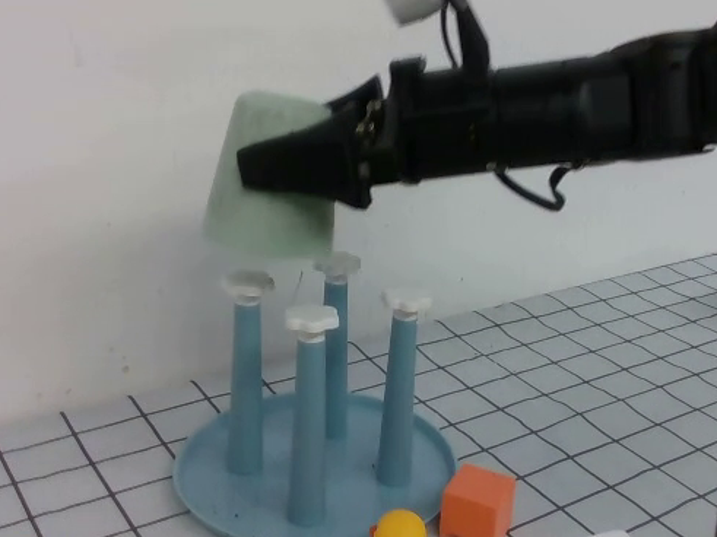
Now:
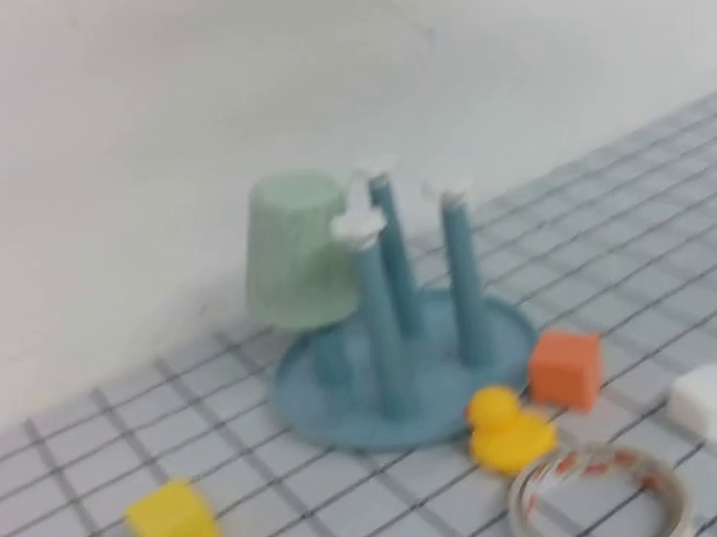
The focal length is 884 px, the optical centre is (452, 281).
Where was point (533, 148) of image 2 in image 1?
[485, 280]
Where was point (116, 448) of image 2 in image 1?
[0, 496]
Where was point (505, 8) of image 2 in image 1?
hidden
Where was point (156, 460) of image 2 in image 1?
[38, 517]
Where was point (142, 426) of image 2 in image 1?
[32, 479]
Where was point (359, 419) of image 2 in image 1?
[260, 516]
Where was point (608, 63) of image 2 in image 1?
[569, 217]
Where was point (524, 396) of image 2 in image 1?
[431, 525]
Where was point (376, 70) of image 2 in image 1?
hidden
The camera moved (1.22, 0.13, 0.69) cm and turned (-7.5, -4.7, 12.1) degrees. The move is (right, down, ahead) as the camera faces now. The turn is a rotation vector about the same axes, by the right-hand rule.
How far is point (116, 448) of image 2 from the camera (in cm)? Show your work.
In image 1: (0, 496)
Lens distortion: small
With the camera's turn undone = (0, 496) rotated by (7.5, 4.7, -12.1) degrees = (138, 448)
Disparity in x = 138 - 116 = 22 px
Pixels from centre = 138 - 452 = -314 px
Depth = (focal length · move right - pixels from centre · move ahead) / disparity = (884 · 1.22 - (-314) · 0.69) / 22 = (1078.48 - (-216.66)) / 22 = 1295.14 / 22 = 58.9 cm
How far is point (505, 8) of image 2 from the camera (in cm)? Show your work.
In image 1: hidden, so can't triangulate
Depth ≈ 82.9 cm
